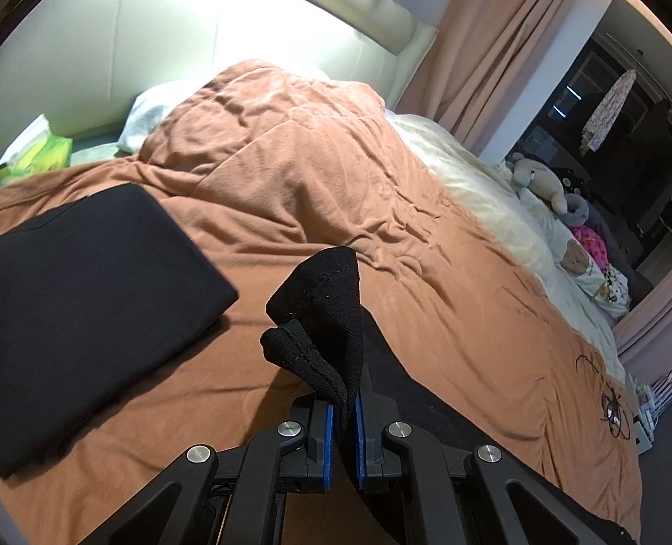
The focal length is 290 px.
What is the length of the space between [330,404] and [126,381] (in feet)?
0.597

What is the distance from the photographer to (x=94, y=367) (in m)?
0.156

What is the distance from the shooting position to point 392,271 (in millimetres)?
466

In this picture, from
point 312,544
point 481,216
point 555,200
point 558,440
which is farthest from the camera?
point 555,200

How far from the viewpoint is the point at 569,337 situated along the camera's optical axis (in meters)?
0.635

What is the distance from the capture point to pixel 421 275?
1.624ft

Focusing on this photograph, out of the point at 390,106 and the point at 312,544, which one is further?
the point at 390,106

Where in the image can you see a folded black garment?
(67, 294)

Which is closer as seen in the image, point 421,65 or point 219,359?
point 219,359

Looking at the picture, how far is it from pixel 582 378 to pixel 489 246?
45.7 cm

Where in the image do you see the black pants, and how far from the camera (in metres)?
(321, 308), 0.105 metres

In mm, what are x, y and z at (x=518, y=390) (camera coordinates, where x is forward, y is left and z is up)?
(399, -314, -197)

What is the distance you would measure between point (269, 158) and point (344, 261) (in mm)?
306

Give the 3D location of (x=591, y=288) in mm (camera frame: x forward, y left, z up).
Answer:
(1139, -1392, -54)

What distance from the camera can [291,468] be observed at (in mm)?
64

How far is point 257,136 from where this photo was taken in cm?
36.3

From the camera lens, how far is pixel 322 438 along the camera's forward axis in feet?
0.242

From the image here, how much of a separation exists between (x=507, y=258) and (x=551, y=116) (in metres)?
1.752

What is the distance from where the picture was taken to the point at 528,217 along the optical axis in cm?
97.9

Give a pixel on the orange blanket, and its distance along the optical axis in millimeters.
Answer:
(290, 166), 369 millimeters
